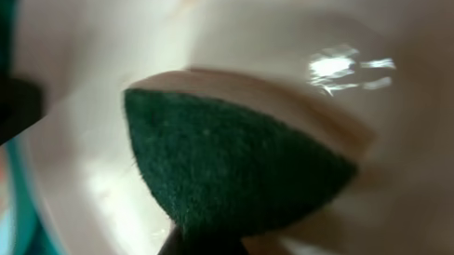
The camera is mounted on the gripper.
The straight-line distance between the gripper tips and the green sponge is 3.3 centimeters.
Compared with the fingertips, the white plate at [126, 20] sits off to the side by 2.7 centimeters to the left.
Along the gripper's pointing direction, the white plate at [126, 20] lies ahead of the fingertips by 3.9 centimeters.
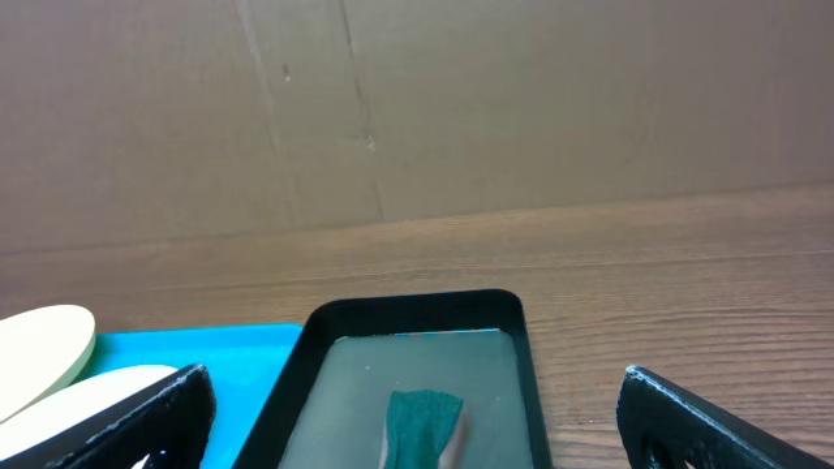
The straight-line distance between the gripper tips and the tray at [241, 352] is 36.9 centimeters.
Compared with the fingertips, the green sponge sits off to the side by 0.6 centimeters to the right.
Along the gripper's pointing direction, the green sponge lies ahead of the fingertips by 13.0 centimeters.
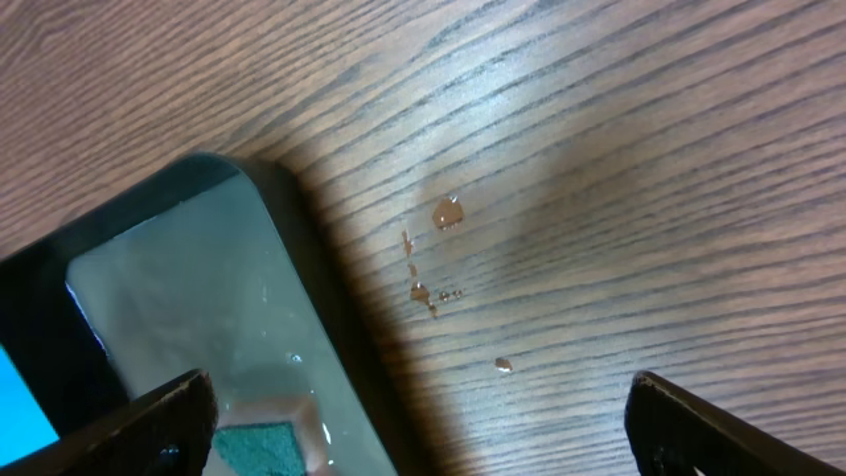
The straight-line distance between the gripper tips and the green sponge is 16.7 centimeters.
